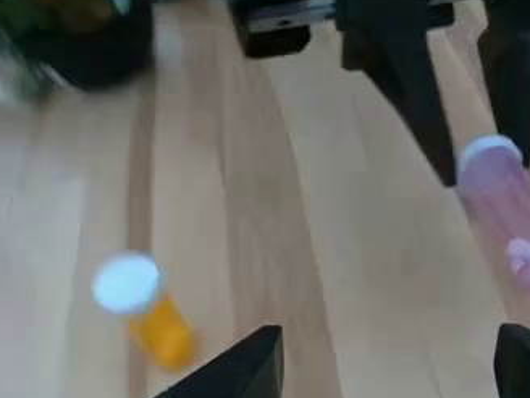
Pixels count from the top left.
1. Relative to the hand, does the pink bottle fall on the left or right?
right
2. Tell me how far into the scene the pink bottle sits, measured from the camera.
19.1cm
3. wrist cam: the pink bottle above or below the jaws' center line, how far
0.6cm up
